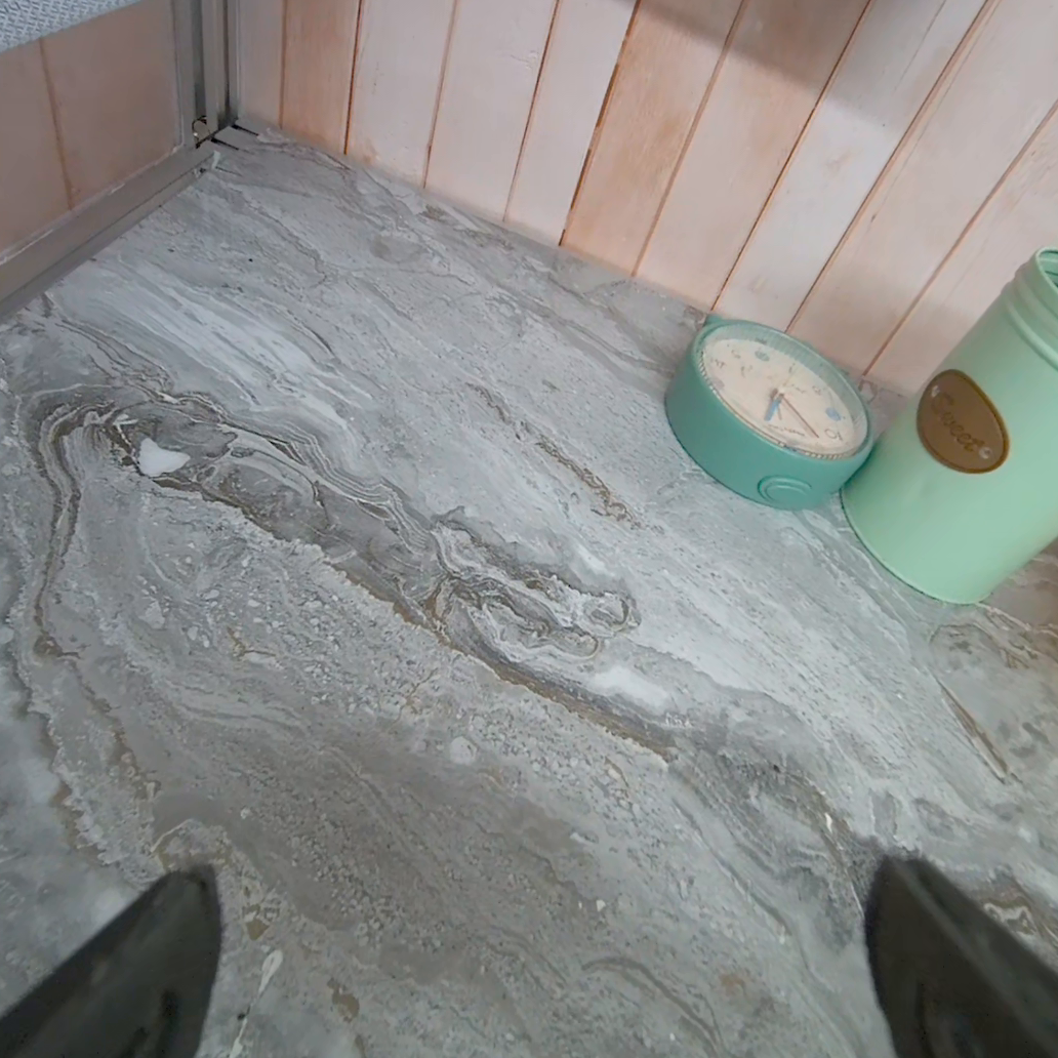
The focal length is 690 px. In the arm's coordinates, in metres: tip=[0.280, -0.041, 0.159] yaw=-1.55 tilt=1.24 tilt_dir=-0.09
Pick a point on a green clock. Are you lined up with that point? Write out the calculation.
Green clock: pixel (769, 413)
Where the gripper would land, going straight down: (394, 1048)
Gap right in the picture ≈ 0.171 m
Gap up in the picture ≈ 0.279 m
Picture right, in the arm's axes = (cos(yaw), sin(yaw)) = (cos(-1.55), sin(-1.55)) = (0.021, -1.000)
Picture up, in the arm's axes = (-sin(yaw), cos(yaw)) = (1.000, 0.021)
Move = gap right · picture right + gap up · picture up = 0.171 · (0.021, -1.000) + 0.279 · (1.000, 0.021) = (0.283, -0.165) m
Target = tip + move = (0.280, -0.041) + (0.283, -0.165) = (0.563, -0.206) m
Distance to move = √(0.283² + (-0.165)²) = 0.328 m
Lined up (within 0.02 m)? 0.328 ≥ 0.02, so no
